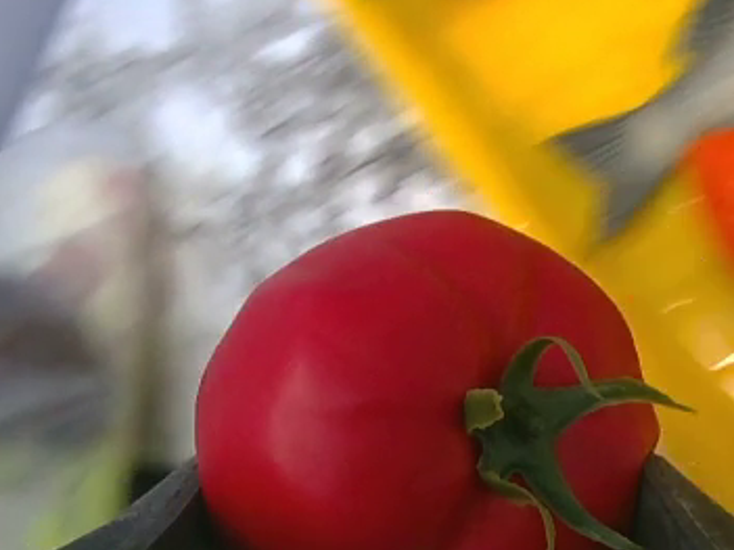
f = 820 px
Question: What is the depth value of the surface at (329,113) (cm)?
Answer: About 41.9 centimetres.

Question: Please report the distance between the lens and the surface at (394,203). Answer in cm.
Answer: Roughly 37.5 centimetres.

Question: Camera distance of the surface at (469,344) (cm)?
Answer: Maybe 11.1 centimetres.

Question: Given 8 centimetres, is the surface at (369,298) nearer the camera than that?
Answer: nope

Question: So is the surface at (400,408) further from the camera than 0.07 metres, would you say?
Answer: yep

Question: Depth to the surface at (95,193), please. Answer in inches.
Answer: Depth: 19.0 inches.

